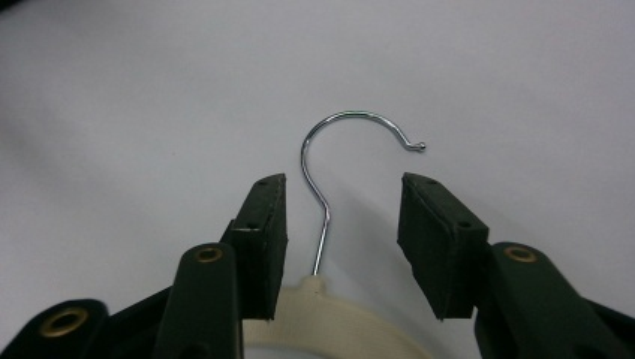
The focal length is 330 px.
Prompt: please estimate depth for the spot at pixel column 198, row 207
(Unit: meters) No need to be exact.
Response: 0.13 m

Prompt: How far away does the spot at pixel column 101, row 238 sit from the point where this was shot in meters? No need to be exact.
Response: 0.13 m

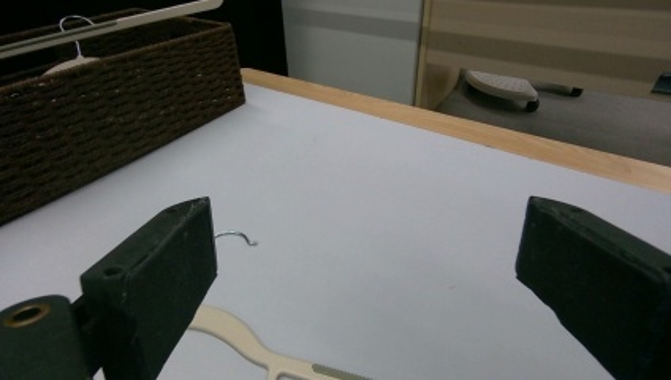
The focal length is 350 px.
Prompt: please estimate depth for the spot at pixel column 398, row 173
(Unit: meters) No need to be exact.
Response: 0.39 m

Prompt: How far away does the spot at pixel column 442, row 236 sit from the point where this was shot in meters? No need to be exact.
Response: 0.31 m

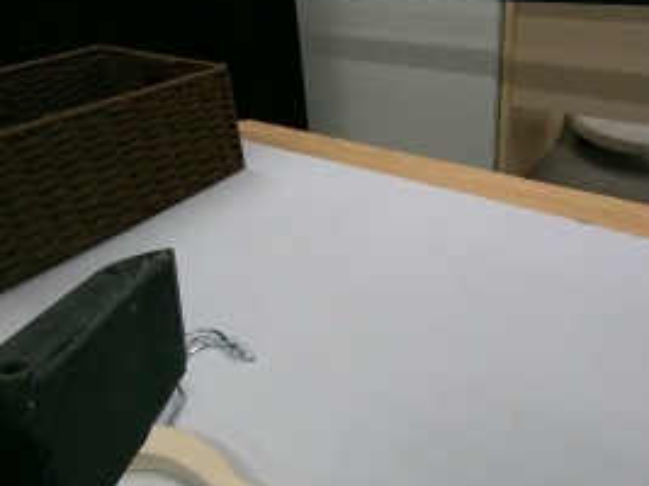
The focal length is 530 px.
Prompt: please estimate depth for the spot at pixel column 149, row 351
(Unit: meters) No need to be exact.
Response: 0.09 m

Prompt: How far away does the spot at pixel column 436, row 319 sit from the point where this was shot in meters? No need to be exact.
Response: 0.37 m

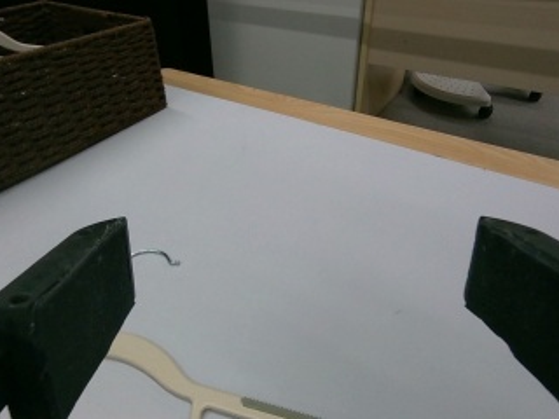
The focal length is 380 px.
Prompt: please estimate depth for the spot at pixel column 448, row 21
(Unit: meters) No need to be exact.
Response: 1.26 m

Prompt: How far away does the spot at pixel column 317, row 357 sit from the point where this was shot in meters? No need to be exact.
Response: 0.25 m

